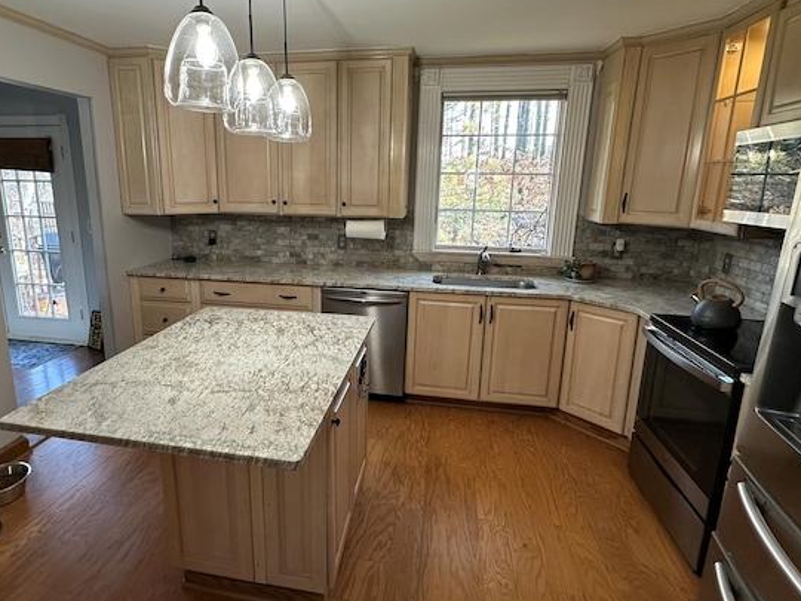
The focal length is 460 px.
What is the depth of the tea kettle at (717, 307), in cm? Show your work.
Endpoints: (691, 297), (745, 297)
True size: about 22.8 cm
Apparent size = 745 - 691 = 54 px
Depth = focal length * true size / apparent size = 460 * 22.8 / 54 = 194.2 cm
